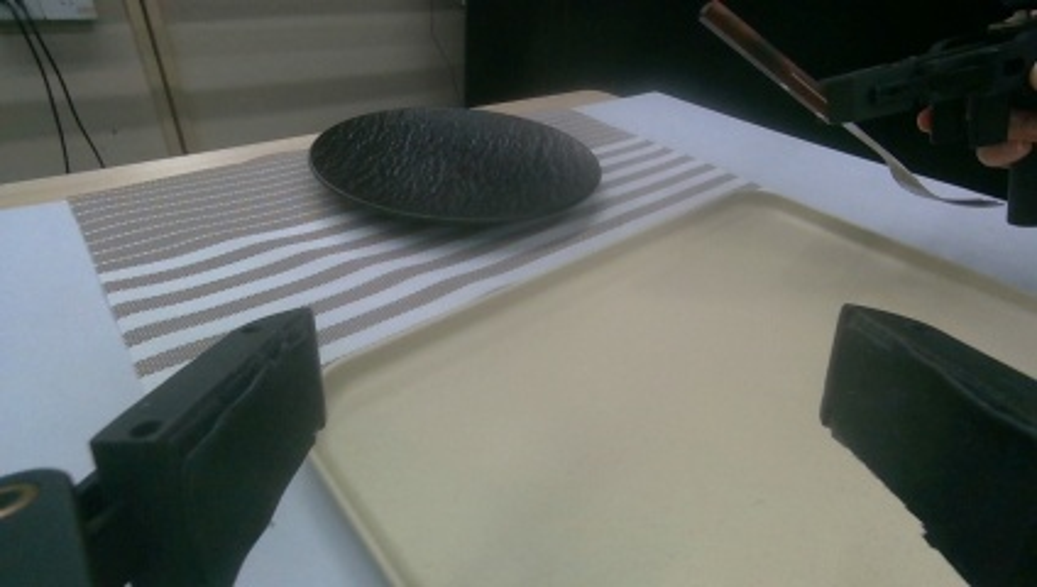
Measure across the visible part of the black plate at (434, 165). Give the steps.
Actual span ≈ 20.3 cm
Edges: (311, 165), (597, 165)
Span in pixels = 597 - 311 = 286 px
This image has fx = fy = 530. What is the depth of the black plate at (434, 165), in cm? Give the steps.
Depth = focal length · actual span / span in pixels = 530 · 20.3 / 286 = 37.6 cm
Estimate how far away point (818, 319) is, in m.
0.296
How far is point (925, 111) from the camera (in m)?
0.315
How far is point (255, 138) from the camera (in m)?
1.441
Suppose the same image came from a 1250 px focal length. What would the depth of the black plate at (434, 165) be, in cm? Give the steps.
Depth = focal length · actual span / span in pixels = 1250 · 20.3 / 286 = 88.7 cm
